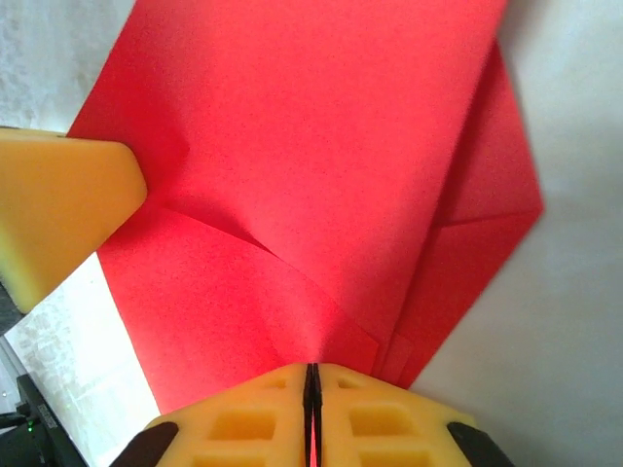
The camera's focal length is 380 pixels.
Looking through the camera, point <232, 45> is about 85 mm away.
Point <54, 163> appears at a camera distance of 79 mm.
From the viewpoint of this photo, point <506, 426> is 66 mm away.
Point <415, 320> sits 73 mm from the camera.
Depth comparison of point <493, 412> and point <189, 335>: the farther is point <189, 335>.
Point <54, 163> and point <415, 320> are 80 mm apart.
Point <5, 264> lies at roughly 71 mm from the camera.
